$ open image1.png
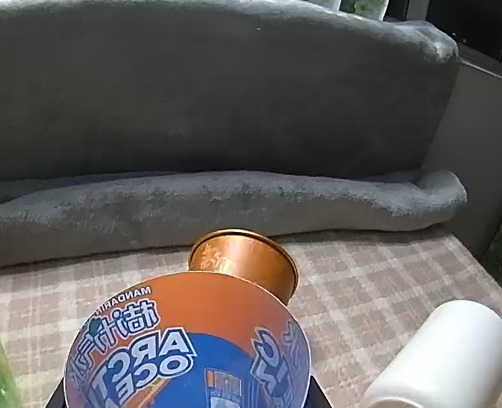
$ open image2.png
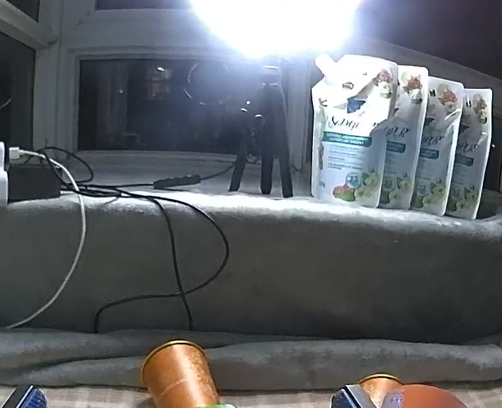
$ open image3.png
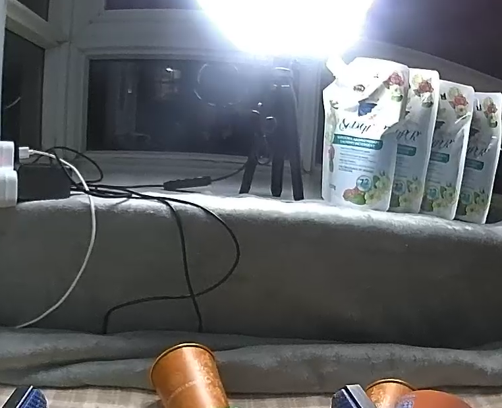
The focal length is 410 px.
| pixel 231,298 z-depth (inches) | 17 |
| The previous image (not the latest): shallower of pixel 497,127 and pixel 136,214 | pixel 136,214 |
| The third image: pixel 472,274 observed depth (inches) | 19 |
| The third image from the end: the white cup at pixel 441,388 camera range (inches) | 7 |
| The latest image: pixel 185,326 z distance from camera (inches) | 17 |
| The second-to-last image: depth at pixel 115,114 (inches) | 46 |
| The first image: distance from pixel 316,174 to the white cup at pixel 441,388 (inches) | 11 |
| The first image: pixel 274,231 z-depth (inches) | 14 |
